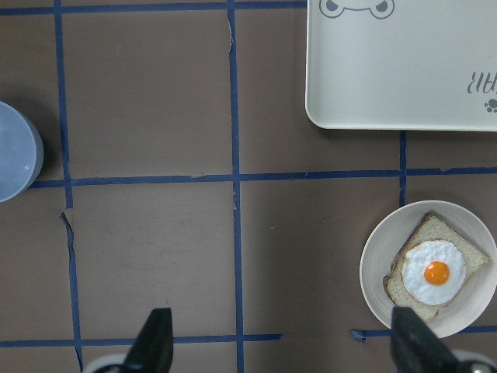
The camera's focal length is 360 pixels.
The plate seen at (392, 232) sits 0.41 metres from the gripper's fingertips.
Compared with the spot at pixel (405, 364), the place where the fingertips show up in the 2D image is higher.
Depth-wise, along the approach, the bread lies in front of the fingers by 0.34 metres.
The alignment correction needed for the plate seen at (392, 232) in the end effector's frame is 0.19 metres to the right and 0.05 metres down.
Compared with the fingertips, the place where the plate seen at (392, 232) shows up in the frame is higher.
